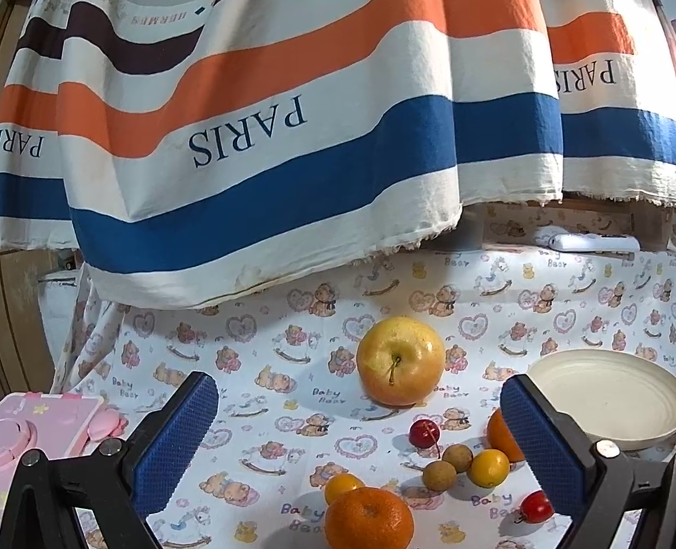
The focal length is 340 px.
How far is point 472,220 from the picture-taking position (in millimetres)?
369

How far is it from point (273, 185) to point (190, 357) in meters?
0.223

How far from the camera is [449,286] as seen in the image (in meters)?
0.354

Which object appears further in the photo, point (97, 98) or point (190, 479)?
point (97, 98)

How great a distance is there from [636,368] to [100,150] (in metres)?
0.679

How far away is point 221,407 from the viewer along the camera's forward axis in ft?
1.064

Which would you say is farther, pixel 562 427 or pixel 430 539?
pixel 430 539

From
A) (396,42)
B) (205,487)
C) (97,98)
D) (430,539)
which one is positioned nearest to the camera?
(430,539)

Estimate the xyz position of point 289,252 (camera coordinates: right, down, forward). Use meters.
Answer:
(-0.045, -0.020, 0.307)

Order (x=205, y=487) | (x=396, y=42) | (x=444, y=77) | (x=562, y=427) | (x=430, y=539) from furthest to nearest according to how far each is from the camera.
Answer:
(x=444, y=77) > (x=396, y=42) > (x=205, y=487) > (x=430, y=539) > (x=562, y=427)

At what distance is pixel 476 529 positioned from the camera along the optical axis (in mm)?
156

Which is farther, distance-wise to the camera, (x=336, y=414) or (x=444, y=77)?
(x=336, y=414)

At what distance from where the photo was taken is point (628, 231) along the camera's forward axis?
1.305 ft

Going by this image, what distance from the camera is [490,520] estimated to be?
0.161 metres

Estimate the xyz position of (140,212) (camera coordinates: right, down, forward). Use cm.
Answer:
(-20.8, -6.5, 30.5)

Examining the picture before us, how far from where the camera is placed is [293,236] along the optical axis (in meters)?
0.306

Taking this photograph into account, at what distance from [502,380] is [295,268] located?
26.6 centimetres

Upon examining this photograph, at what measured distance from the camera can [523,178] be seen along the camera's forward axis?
0.283 m

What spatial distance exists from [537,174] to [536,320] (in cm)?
18.3

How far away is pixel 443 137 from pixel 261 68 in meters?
0.200

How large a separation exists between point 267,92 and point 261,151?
66 mm

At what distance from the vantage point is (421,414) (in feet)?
0.993

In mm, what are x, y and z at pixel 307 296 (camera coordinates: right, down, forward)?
(-33, 23, 363)
